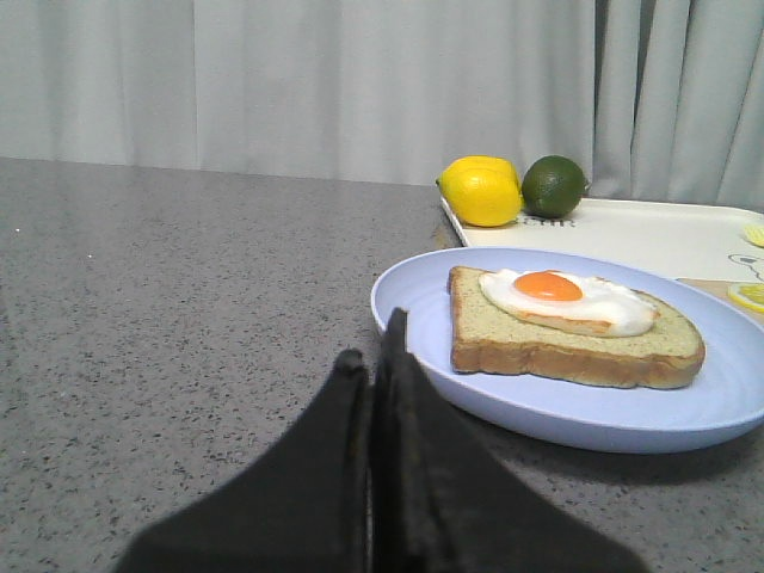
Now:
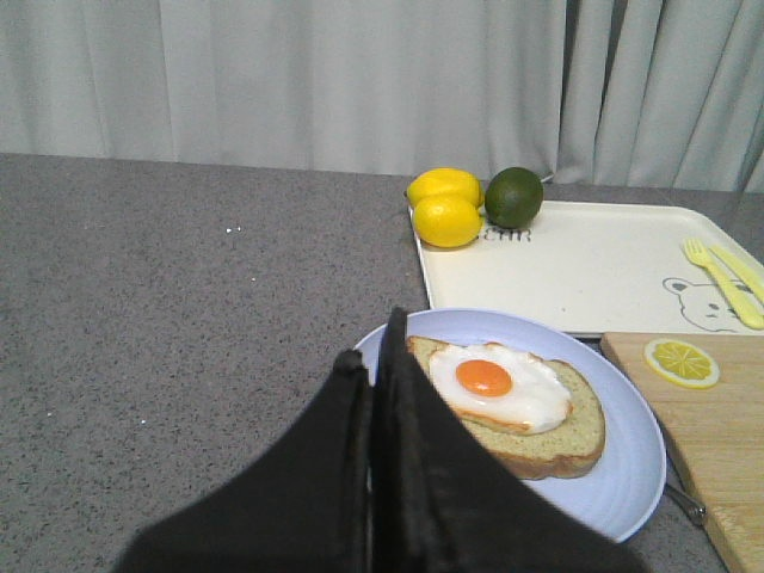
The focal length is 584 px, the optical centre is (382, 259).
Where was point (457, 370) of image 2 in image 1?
[515, 283]
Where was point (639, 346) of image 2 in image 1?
[721, 288]
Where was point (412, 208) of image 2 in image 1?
[444, 193]
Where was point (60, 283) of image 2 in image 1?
[65, 237]
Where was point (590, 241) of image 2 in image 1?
[640, 228]
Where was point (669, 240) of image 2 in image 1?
[725, 229]
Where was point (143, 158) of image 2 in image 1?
[166, 165]
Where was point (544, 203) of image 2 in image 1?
[585, 200]
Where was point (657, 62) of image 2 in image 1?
[689, 66]
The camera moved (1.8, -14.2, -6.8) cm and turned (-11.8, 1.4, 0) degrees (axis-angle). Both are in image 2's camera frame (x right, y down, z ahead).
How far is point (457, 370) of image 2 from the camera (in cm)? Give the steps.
In image 1: (515, 283)
Lens distortion: small
With the camera's turn undone = (515, 283) rotated by (11.8, -1.4, 0) degrees = (502, 162)
Disparity in y = 162 - 370 = -208 px
Pixels from centre = 162 - 259 = -97 px
Depth = (focal length * move down - pixels from centre * move ahead) / disparity = (584 * (-14.2) - (-97) * (-6.8)) / (-208) = (-8292.8 - 659.6) / (-208) = -8952.4 / (-208) = 43.0 cm
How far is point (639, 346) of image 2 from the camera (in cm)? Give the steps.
In image 1: (721, 288)
Lens distortion: small
With the camera's turn undone = (721, 288) rotated by (11.8, -1.4, 0) degrees = (706, 167)
Disparity in y = 167 - 346 = -179 px
Pixels from centre = 167 - 259 = -92 px
Depth = (focal length * move down - pixels from centre * move ahead) / disparity = (584 * (-14.2) - (-92) * (-6.8)) / (-179) = (-8292.8 - 625.6) / (-179) = -8918.4 / (-179) = 49.8 cm
